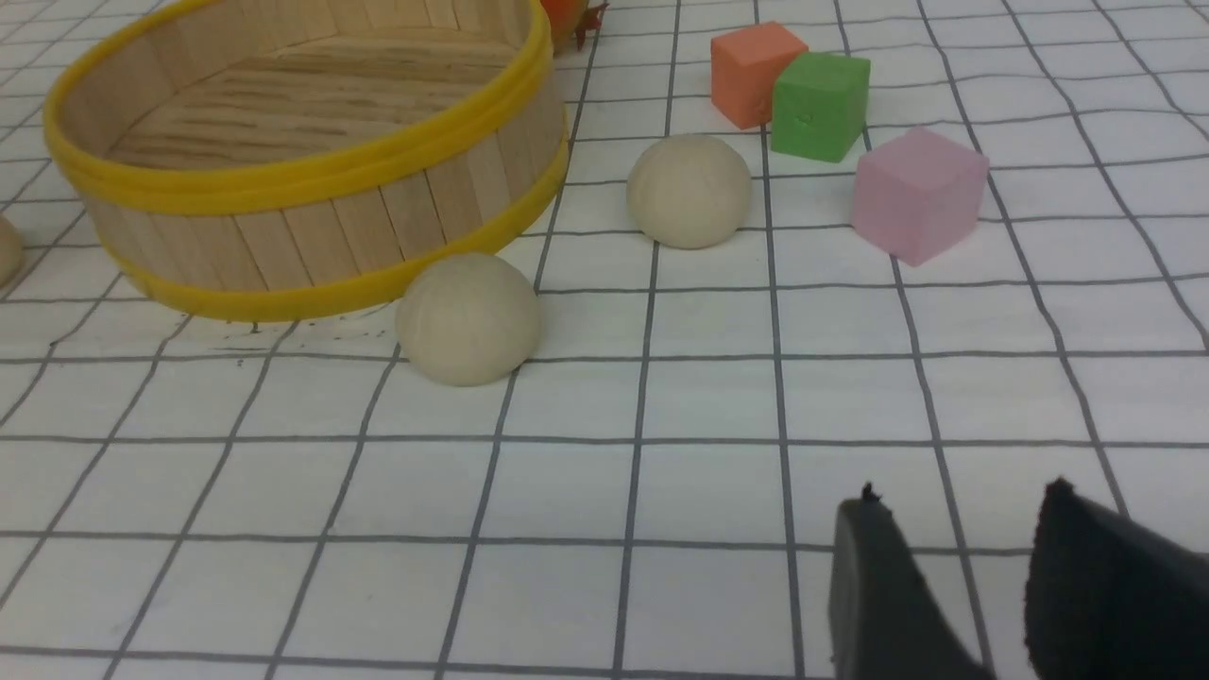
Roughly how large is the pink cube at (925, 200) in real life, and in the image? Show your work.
Real size ≈ 5.1 cm
Endpoints: (857, 169), (976, 224)
Size in pixels = sqrt((976 - 857)^2 + (224 - 169)^2) = 131 px
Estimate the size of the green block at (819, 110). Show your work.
Real size ≈ 4.6 cm
Endpoints: (815, 158), (824, 53)
Size in pixels = sqrt((824 - 815)^2 + (158 - 53)^2) = 105 px
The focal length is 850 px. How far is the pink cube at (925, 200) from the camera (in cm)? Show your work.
Distance from the camera = focal length * real size / size in pixels = 850 * 5.1 / 131 = 33.1 cm
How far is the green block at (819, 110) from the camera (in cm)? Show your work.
Distance from the camera = focal length * real size / size in pixels = 850 * 4.6 / 105 = 37.2 cm
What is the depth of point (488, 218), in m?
0.364
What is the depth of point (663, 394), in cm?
30.0
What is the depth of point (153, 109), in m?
0.422
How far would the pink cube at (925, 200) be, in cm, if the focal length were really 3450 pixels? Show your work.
Distance from the camera = focal length * real size / size in pixels = 3450 * 5.1 / 131 = 134.3 cm
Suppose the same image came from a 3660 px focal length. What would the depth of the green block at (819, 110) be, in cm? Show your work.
Distance from the camera = focal length * real size / size in pixels = 3660 * 4.6 / 105 = 160.3 cm
